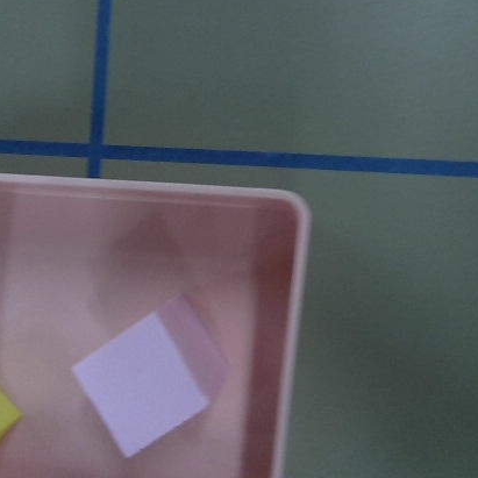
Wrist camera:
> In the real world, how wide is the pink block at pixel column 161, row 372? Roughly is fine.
8 centimetres.
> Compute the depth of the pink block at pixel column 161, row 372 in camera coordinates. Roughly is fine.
31 centimetres.
